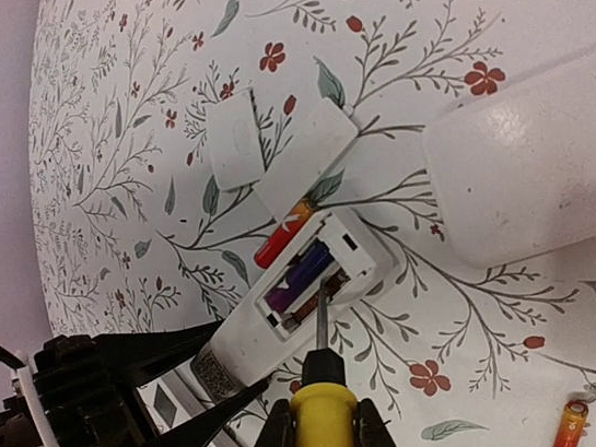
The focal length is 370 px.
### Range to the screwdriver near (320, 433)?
The camera is 73 millimeters from the screwdriver near (320, 433).

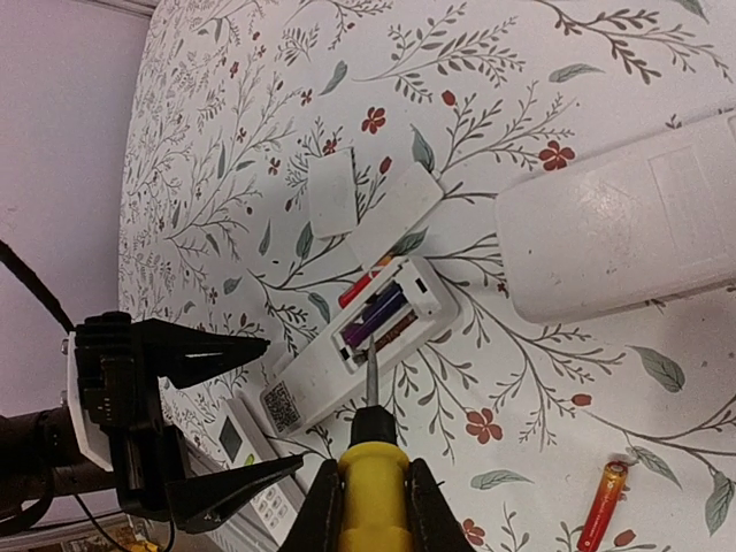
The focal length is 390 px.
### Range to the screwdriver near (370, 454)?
The camera is 87 millimeters from the screwdriver near (370, 454).

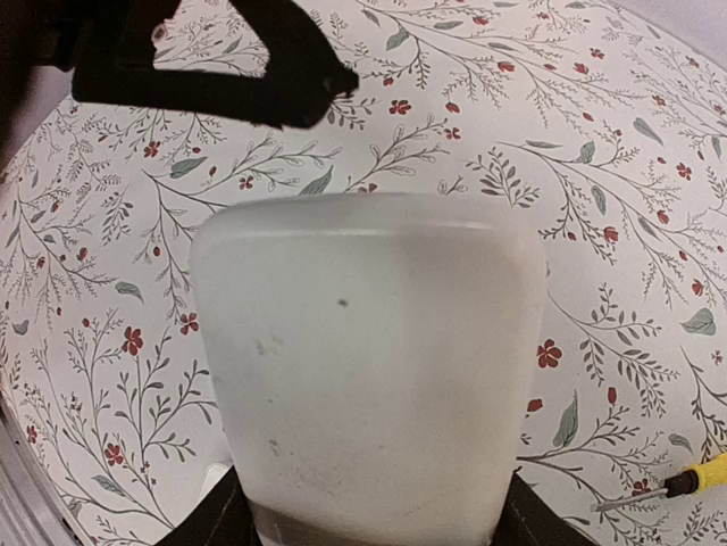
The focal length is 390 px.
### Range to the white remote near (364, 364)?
The camera is 56 millimeters from the white remote near (364, 364).

